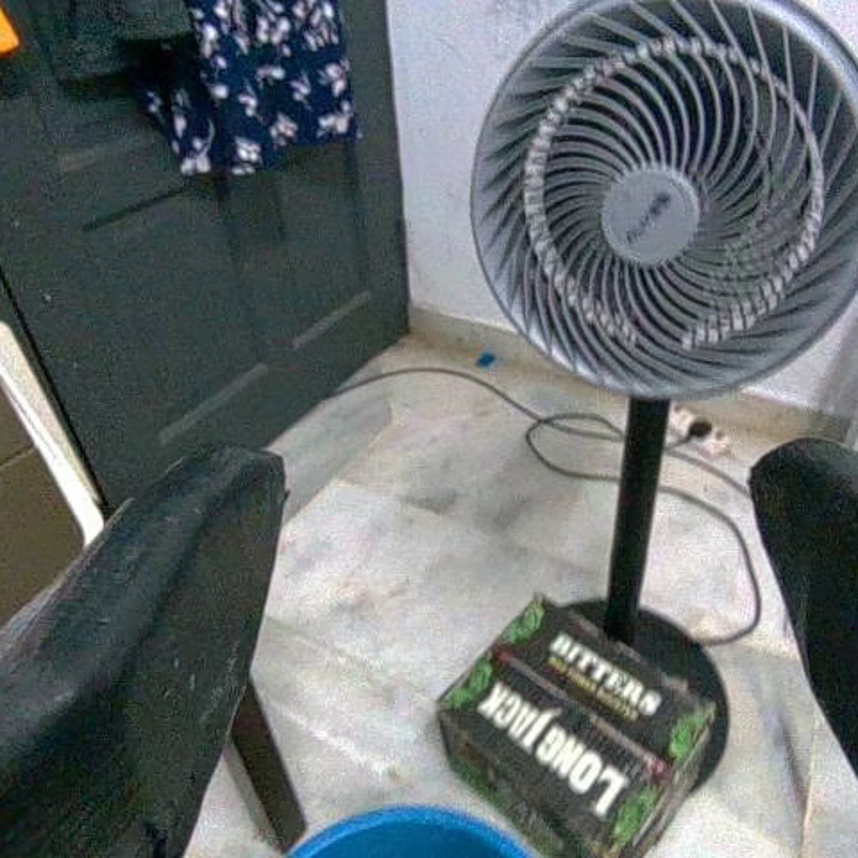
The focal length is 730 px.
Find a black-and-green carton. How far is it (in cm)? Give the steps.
Location: (578, 737)
Edge pixels: (515, 822), (626, 647)
Size in pixels = √((626 − 515)² + (822 − 647)²) = 207 px
Real size ≈ 21.8 cm
Depth = focal length × real size ÷ size in pixels = 730 × 21.8 ÷ 207 = 76.9 cm
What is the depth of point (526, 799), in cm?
72.1
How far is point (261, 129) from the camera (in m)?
0.94
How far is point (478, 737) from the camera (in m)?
0.74
